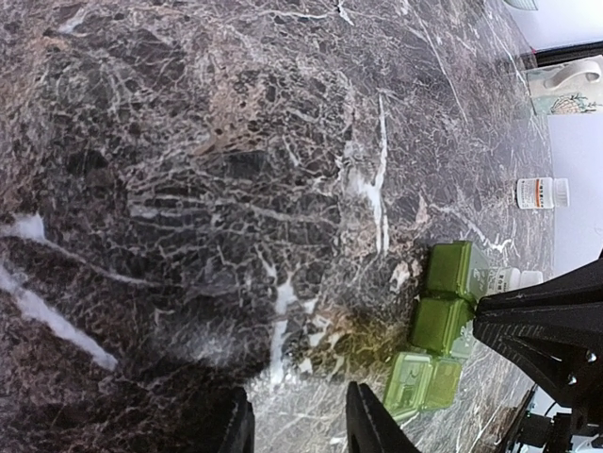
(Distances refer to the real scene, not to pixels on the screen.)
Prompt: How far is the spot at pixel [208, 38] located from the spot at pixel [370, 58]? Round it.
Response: 3 in

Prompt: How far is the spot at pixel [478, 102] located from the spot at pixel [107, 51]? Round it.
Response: 10 in

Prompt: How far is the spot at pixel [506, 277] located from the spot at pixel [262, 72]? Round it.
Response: 8 in

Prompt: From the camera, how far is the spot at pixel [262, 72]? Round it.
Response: 4 in

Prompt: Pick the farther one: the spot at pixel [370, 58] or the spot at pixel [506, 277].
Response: the spot at pixel [506, 277]

